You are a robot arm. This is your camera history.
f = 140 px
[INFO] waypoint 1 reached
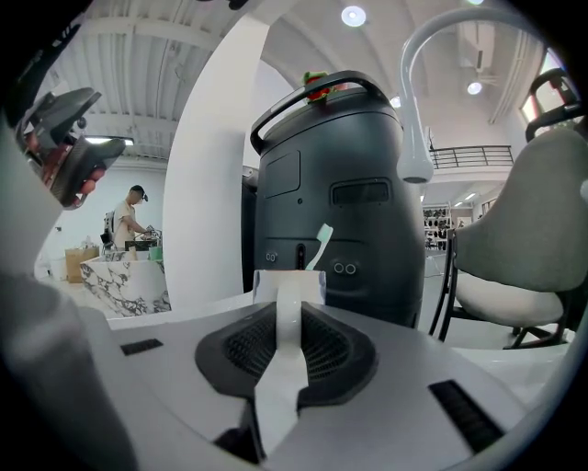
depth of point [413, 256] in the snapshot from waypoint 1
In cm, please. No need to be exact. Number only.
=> 24
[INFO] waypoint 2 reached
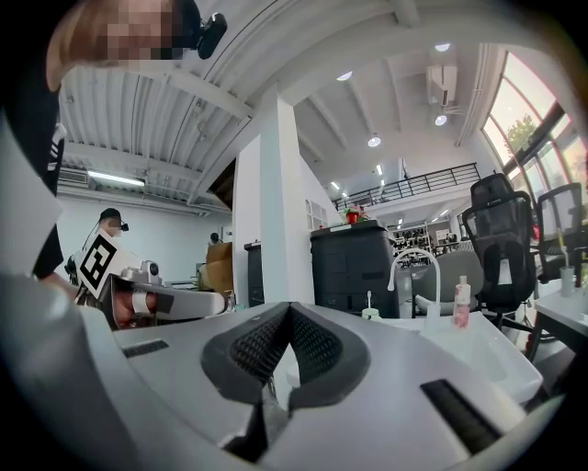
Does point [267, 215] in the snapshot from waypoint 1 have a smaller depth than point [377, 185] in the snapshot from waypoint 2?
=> yes
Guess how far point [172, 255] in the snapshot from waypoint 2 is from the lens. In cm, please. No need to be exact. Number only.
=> 311
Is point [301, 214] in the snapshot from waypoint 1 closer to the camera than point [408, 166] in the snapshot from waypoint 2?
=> yes
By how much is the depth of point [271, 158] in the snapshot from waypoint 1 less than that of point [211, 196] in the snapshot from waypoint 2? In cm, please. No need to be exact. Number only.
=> 264
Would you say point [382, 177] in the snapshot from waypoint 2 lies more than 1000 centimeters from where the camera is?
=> no
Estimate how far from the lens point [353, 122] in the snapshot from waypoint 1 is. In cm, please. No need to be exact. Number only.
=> 27
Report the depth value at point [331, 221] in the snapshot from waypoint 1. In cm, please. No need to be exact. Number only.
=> 31
